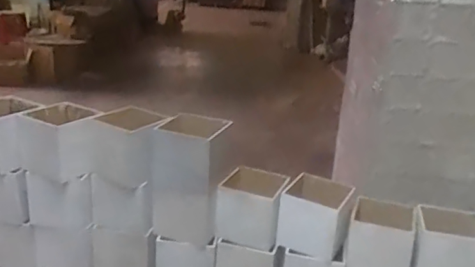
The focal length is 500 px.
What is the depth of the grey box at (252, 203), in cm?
98.0
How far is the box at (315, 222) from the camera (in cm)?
95.2
